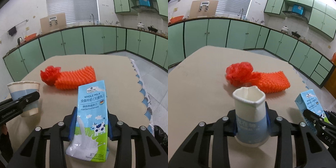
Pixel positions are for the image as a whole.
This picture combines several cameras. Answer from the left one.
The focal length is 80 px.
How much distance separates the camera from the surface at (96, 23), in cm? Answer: 179.7 cm
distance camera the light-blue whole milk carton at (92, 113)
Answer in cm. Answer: 10.3 cm
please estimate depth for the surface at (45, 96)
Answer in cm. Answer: 22.3 cm
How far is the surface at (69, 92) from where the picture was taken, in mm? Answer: 218 mm
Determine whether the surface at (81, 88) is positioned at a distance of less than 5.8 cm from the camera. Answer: no
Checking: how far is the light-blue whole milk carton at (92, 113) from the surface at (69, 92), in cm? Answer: 12.8 cm
